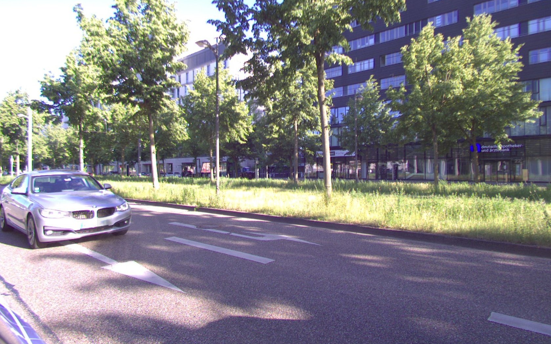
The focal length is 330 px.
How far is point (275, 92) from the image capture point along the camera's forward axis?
36.8 feet

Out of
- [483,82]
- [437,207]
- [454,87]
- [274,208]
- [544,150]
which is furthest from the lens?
[544,150]

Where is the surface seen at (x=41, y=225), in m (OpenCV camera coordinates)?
(-4.49, 1.00, 6.36)

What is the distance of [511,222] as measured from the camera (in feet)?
21.8

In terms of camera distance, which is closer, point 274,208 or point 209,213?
point 274,208

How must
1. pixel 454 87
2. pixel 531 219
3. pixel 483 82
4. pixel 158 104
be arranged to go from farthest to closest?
pixel 483 82, pixel 454 87, pixel 158 104, pixel 531 219

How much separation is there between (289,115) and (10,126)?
104 ft

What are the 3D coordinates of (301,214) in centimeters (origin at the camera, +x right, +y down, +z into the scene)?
(71, 111, 892)

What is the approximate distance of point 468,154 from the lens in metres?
43.2

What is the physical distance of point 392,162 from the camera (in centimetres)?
5020

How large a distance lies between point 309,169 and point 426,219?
48.9 meters

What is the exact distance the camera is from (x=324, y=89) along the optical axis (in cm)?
955

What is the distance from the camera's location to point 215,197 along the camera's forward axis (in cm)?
1278

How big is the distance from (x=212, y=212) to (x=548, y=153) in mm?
38491

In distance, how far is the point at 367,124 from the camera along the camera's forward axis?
30.5 metres

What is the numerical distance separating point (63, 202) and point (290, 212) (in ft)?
17.5

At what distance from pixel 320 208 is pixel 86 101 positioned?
2058 centimetres

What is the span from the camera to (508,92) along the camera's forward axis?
25.1 metres

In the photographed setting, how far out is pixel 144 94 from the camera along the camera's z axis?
14.9 m

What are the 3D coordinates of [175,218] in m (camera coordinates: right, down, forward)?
(-3.06, 1.37, 10.07)

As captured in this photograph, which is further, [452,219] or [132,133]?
[132,133]

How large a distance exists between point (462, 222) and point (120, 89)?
15282 mm

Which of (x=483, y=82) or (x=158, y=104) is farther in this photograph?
(x=483, y=82)
